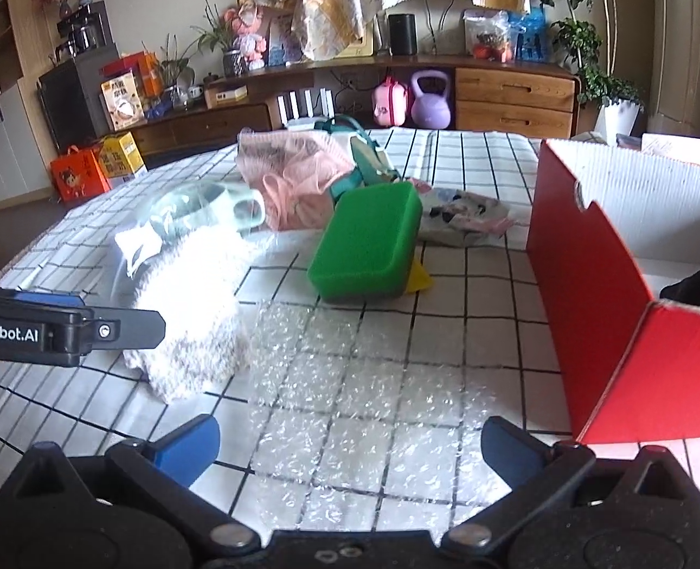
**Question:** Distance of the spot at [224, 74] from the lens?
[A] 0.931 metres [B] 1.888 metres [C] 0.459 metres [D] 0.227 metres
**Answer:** [B] 1.888 metres

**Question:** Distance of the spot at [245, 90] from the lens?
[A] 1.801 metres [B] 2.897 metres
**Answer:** [A] 1.801 metres

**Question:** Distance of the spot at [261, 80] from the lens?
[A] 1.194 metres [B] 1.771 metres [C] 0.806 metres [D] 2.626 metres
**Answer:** [B] 1.771 metres

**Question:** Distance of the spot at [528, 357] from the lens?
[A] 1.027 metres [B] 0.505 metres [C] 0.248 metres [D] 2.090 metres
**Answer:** [C] 0.248 metres

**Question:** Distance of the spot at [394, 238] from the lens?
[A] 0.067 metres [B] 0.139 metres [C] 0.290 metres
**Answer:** [C] 0.290 metres

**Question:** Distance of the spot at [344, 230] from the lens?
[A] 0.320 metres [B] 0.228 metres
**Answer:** [A] 0.320 metres

